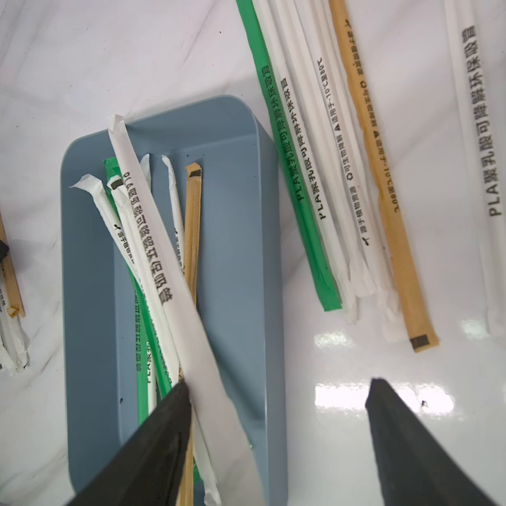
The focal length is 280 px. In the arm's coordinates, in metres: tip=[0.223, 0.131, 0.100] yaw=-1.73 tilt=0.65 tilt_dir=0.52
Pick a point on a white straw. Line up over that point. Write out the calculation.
White straw: pixel (163, 245)
Spot straight below the gripper: (343, 338)
Offset right in the image ≈ -0.050 m
Offset up in the image ≈ 0.051 m
Image right, in the arm's axes = (cos(yaw), sin(yaw)) = (cos(-1.73), sin(-1.73)) = (-0.159, -0.987)
Image up, in the arm's axes = (-sin(yaw), cos(yaw)) = (0.987, -0.159)
Move = offset right × image right + offset up × image up = -0.050 × (-0.159, -0.987) + 0.051 × (0.987, -0.159) = (0.058, 0.041) m
Target = tip + move = (0.223, 0.131) + (0.058, 0.041) = (0.281, 0.172) m
Length of the move = √(0.058² + 0.041²) = 0.071 m
Lined up to begin with (within 0.02 m)? 0.071 ≥ 0.02, so no
